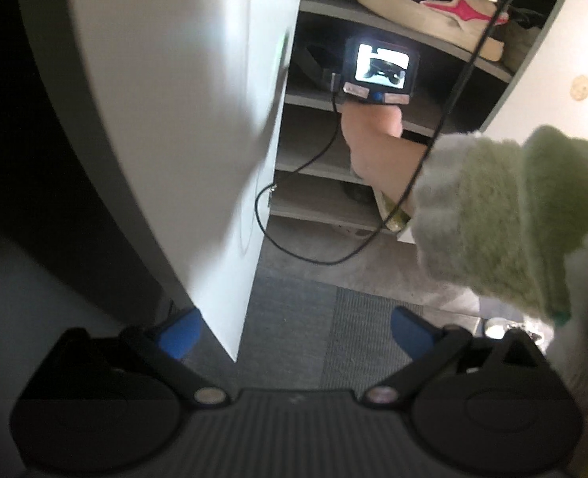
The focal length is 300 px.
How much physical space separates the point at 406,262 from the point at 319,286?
343 millimetres

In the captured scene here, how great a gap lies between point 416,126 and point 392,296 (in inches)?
23.50

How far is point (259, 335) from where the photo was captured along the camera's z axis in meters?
0.808

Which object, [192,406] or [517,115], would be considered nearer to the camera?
[192,406]

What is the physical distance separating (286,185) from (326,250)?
0.280m

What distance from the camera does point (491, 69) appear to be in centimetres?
33.4

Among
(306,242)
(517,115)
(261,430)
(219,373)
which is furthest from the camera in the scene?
(306,242)

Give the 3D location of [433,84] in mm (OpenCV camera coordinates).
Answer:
(329, -369, 571)

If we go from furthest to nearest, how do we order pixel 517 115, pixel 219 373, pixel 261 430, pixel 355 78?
1. pixel 219 373
2. pixel 517 115
3. pixel 355 78
4. pixel 261 430

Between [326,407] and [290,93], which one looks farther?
[290,93]

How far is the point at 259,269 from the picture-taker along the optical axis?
0.913m

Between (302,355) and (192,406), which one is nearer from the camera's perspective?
(192,406)

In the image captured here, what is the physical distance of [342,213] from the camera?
80.9 cm

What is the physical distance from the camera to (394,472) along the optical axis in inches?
1.46

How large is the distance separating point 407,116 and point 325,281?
22.59 inches

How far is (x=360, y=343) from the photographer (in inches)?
33.05

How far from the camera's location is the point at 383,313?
2.950ft

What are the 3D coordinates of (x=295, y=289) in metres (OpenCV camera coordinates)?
(0.003, 0.156, 0.898)

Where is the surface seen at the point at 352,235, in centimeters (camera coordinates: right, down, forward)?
(20.7, -1.2, 102.3)

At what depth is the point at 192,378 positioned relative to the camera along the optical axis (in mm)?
68

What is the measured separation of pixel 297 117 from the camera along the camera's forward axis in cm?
71.3

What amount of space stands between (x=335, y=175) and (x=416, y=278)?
547mm

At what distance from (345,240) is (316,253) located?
120 mm
